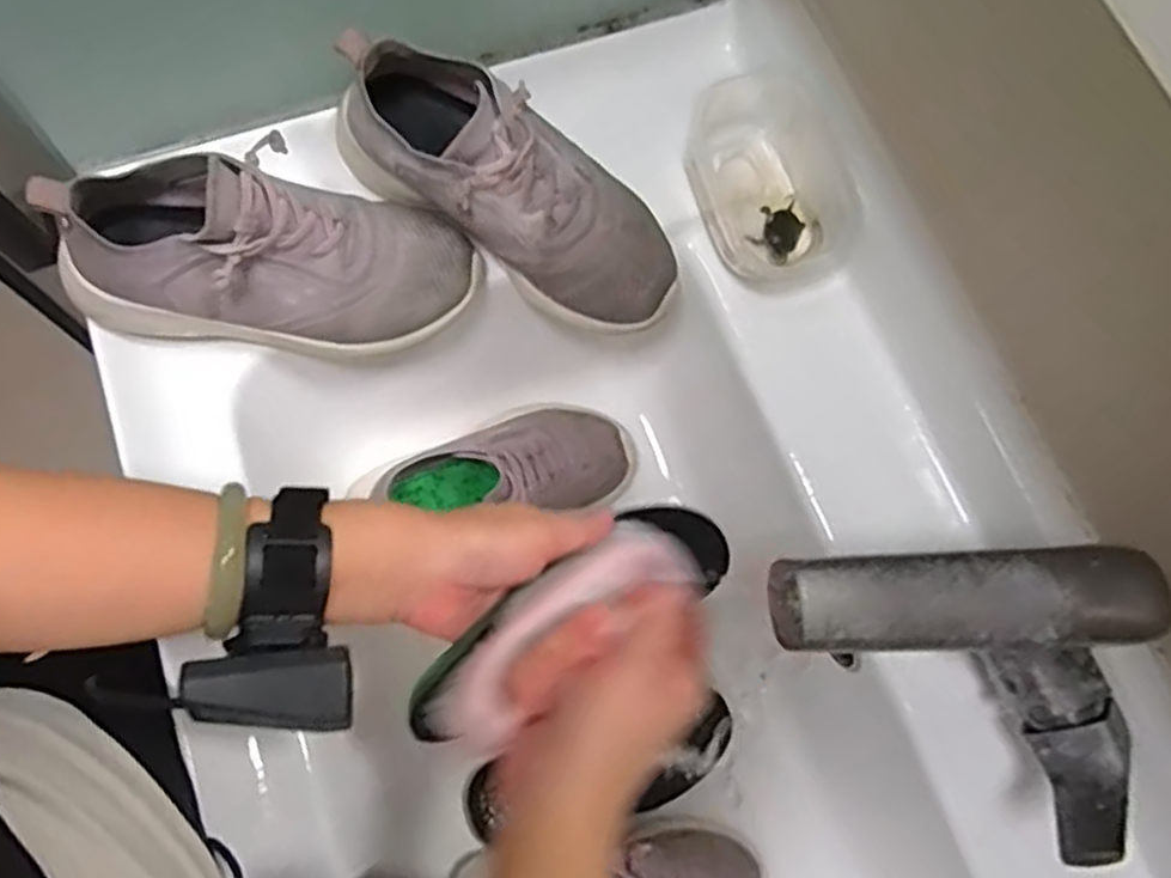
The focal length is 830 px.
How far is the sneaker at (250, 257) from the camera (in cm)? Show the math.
Opposite edges: (33, 209), (476, 254)
True size across the view ≈ 24.5 cm
Size in pixels = √((476 - 33)² + (254 - 209)²) = 445 px
Depth = focal length · true size / size in pixels = 830 · 24.5 / 445 = 45.7 cm
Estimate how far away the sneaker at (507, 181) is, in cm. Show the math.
Opposite edges: (336, 46), (676, 285)
True size across the view ≈ 24.2 cm
Size in pixels = √((676 - 336)² + (285 - 46)²) = 416 px
Depth = focal length · true size / size in pixels = 830 · 24.2 / 416 = 48.3 cm
